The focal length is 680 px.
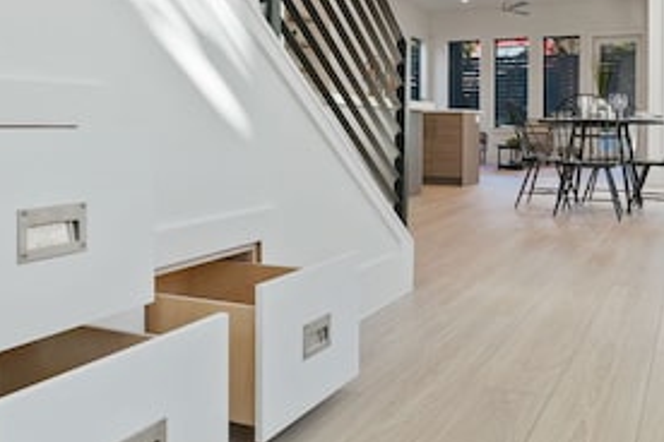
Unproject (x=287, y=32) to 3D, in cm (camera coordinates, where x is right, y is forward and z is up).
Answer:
(-14, 217, 62)

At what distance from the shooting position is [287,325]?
1.48 metres

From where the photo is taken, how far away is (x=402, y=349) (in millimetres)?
2106

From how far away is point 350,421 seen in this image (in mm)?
1626

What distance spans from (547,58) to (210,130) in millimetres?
11900

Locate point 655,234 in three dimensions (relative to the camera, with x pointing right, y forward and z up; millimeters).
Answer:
(2077, 4208, -78)

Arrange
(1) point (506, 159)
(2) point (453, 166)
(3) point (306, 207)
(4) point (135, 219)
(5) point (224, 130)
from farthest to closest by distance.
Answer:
1. (1) point (506, 159)
2. (2) point (453, 166)
3. (3) point (306, 207)
4. (5) point (224, 130)
5. (4) point (135, 219)

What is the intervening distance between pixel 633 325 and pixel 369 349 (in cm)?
94

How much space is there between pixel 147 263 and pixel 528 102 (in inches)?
488

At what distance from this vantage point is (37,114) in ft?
4.28

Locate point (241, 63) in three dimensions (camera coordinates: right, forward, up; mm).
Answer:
(-238, 1827, 432)

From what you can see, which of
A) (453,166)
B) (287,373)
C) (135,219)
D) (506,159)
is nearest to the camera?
(135,219)

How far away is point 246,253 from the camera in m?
1.94

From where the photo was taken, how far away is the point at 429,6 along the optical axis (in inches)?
505

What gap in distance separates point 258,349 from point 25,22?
755 mm

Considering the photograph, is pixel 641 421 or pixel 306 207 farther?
pixel 306 207

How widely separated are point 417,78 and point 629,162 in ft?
28.4

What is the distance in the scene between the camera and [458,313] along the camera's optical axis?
249cm

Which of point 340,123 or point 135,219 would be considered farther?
point 340,123

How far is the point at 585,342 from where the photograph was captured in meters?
2.13

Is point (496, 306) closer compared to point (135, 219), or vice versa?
point (135, 219)

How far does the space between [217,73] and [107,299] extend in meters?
0.80

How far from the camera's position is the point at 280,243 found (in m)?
2.06
